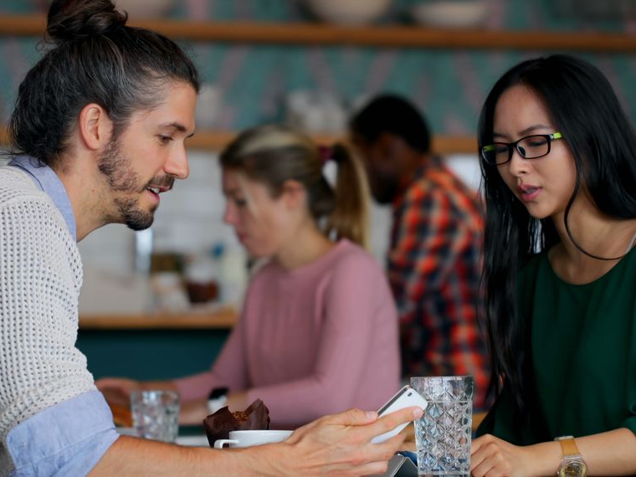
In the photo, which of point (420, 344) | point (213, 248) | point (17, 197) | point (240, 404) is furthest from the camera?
point (213, 248)

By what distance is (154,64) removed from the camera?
1.71 meters

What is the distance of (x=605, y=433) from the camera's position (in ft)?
5.78

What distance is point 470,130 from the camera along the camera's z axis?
567 cm

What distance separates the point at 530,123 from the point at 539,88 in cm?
7

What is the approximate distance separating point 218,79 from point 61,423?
14.0 ft

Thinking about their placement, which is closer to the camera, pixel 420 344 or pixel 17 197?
pixel 17 197

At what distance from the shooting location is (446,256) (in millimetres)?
3746

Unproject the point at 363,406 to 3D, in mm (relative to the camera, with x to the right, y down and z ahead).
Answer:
(110, 403, 2663)

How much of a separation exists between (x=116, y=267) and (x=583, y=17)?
2.72 m

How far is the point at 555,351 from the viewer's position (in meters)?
2.06

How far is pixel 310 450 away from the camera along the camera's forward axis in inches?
57.9

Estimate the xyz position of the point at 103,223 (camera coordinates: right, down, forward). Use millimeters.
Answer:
(-341, -25, 1754)

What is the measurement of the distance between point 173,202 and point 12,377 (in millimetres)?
4113

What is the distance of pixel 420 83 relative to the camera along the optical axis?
5.65 metres

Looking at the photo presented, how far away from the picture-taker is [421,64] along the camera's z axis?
5650 mm

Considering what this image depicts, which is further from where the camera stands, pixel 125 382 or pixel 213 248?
pixel 213 248

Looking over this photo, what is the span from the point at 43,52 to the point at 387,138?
232 cm

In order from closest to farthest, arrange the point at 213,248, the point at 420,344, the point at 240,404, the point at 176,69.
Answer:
the point at 176,69, the point at 240,404, the point at 420,344, the point at 213,248

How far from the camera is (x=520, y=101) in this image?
6.44 ft

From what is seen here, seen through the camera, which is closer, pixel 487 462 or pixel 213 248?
pixel 487 462

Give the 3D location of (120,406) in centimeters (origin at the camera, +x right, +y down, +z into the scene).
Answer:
(-44, 37, 246)

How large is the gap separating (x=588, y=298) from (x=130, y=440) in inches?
37.1
